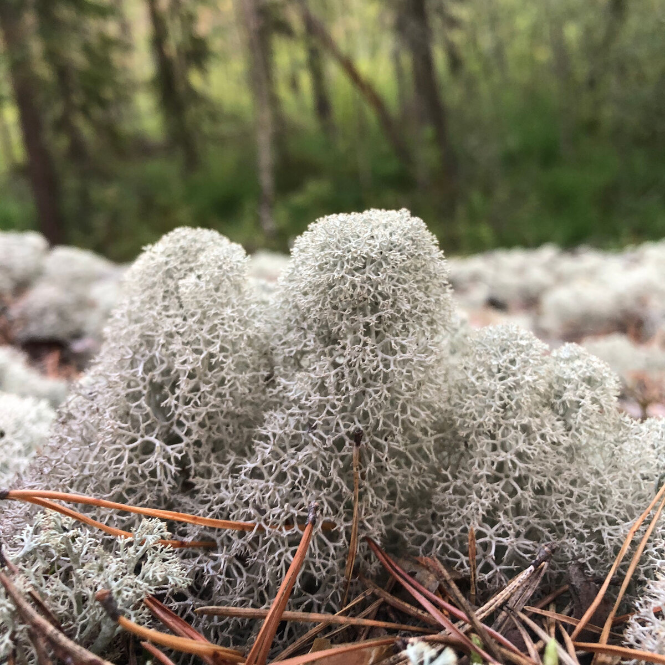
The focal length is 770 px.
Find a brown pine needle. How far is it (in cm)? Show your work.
Position in the image: (307, 618)
Edges: (197, 609), (433, 632)
Size in pixels = sqrt((433 - 197)**2 + (632 - 609)**2) = 237 px
Physical size ~ 4.2 cm
Depth = focal length * physical size / size in pixels = 770 * 4.2 / 237 = 13.6 cm
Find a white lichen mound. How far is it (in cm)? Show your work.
Position in the image: (343, 399)
Edges: (293, 605), (396, 213)
Size in pixels = sqrt((396 - 293)**2 + (605 - 213)**2) = 405 px
Physical size ~ 7.8 cm
Depth = focal length * physical size / size in pixels = 770 * 7.8 / 405 = 14.8 cm
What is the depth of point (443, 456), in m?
0.157
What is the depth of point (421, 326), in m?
0.149
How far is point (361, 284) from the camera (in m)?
0.144
